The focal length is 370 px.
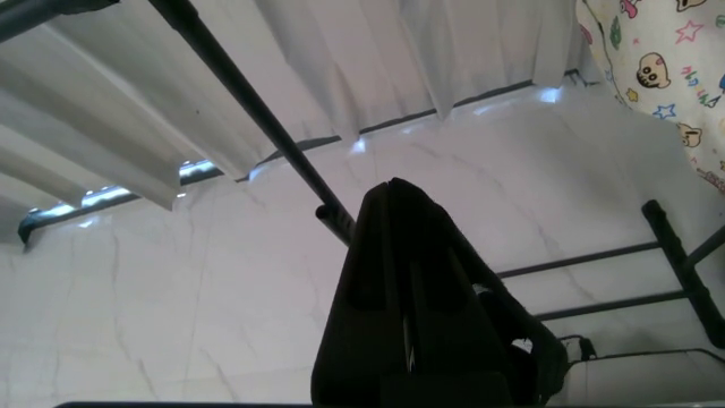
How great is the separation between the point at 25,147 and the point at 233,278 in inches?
41.96

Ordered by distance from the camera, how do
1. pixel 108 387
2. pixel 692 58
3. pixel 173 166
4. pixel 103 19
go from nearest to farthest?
pixel 692 58 < pixel 103 19 < pixel 108 387 < pixel 173 166

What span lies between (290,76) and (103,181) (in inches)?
46.98

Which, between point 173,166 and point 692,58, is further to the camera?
point 173,166

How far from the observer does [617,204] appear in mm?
1106

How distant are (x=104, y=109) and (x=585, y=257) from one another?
1.739 meters

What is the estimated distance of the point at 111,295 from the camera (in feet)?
5.320

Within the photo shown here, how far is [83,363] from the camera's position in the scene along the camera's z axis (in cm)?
150.6

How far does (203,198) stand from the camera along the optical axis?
1705 mm

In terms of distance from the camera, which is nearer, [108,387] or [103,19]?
[103,19]

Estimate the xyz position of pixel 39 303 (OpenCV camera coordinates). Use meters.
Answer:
(-1.557, 0.471, 1.753)

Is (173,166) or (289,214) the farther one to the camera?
(173,166)

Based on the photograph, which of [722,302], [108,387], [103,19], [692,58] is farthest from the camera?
[108,387]

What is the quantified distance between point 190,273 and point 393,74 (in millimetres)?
1149

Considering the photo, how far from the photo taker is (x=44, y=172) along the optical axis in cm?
170.7

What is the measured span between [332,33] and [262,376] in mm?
1165

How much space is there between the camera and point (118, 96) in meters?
1.325

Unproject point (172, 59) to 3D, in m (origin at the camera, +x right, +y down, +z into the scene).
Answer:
(-0.625, -0.487, 1.208)

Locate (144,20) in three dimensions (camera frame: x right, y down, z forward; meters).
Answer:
(-0.646, -0.552, 1.082)

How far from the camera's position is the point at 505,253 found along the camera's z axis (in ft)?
3.778

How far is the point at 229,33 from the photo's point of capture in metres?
1.137

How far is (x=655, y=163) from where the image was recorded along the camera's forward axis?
1122mm

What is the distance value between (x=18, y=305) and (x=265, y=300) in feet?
4.641
